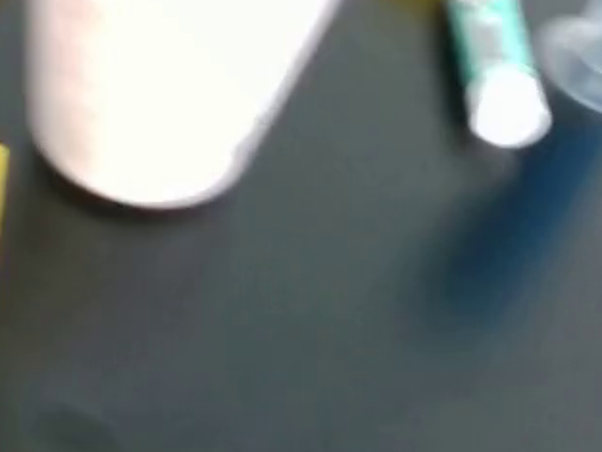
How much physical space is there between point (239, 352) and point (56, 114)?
77mm

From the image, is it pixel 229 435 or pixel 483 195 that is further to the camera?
pixel 483 195

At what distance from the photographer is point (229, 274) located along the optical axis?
0.293 metres

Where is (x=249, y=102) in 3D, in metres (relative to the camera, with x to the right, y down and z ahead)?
(-0.013, -0.031, 0.290)

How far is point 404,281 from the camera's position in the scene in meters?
0.308

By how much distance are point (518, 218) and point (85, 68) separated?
5.23 inches

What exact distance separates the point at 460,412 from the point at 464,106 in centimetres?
11.5

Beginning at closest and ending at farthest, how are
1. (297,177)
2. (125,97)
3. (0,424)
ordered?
(0,424) → (125,97) → (297,177)

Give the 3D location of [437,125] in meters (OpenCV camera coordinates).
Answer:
(0.041, -0.030, 0.354)

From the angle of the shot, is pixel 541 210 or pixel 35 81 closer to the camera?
pixel 35 81

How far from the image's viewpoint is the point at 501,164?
1.152ft

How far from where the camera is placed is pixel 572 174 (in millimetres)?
358

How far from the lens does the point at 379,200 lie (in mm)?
325

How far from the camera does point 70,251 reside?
11.11 inches

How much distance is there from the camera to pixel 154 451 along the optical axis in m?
0.252

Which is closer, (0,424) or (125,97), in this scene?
(0,424)

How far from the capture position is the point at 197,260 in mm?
293

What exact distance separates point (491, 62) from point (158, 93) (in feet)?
0.414

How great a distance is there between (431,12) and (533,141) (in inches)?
2.39

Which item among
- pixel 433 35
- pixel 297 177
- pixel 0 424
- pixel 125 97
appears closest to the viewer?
pixel 0 424

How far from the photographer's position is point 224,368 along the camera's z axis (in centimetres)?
27.3

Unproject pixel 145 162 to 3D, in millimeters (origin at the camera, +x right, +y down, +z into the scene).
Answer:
(-40, -16, 295)

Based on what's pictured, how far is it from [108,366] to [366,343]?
0.067 m
